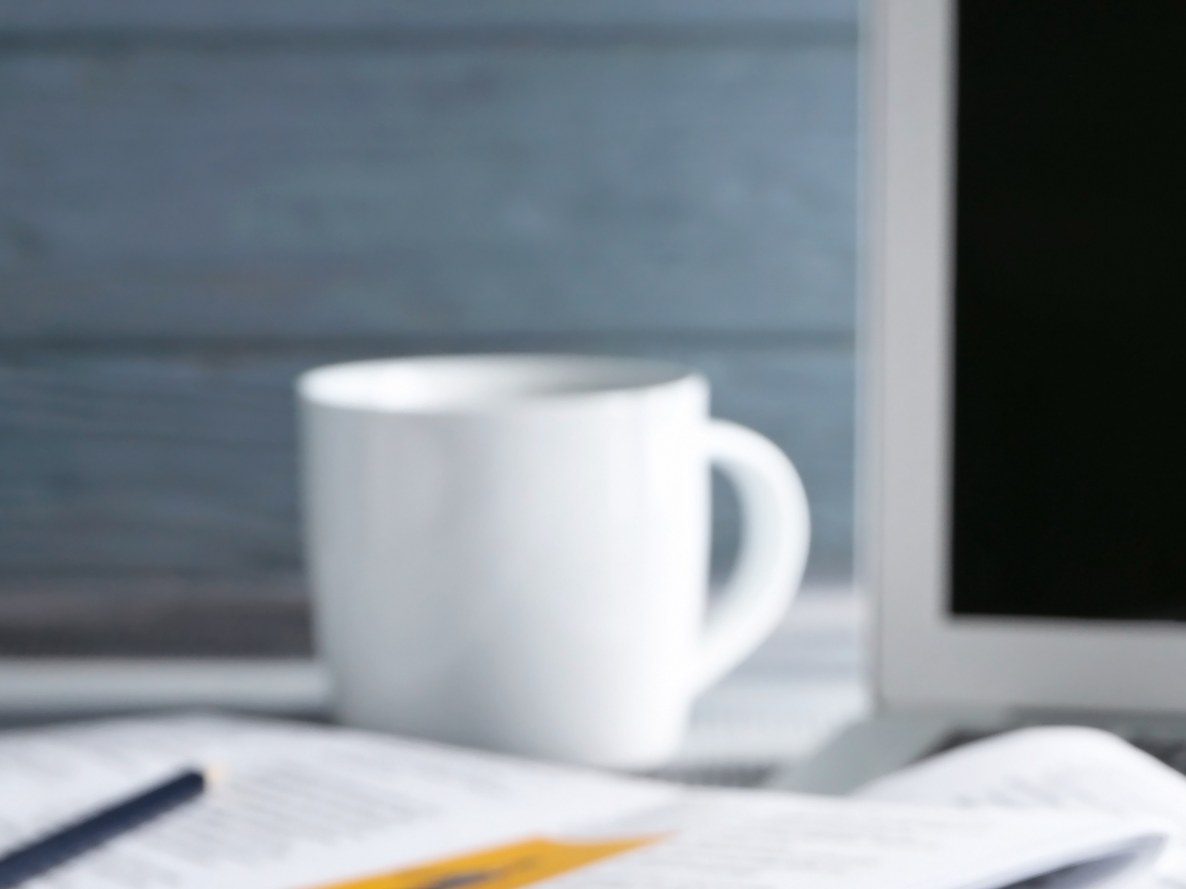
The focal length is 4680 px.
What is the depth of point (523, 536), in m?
1.16
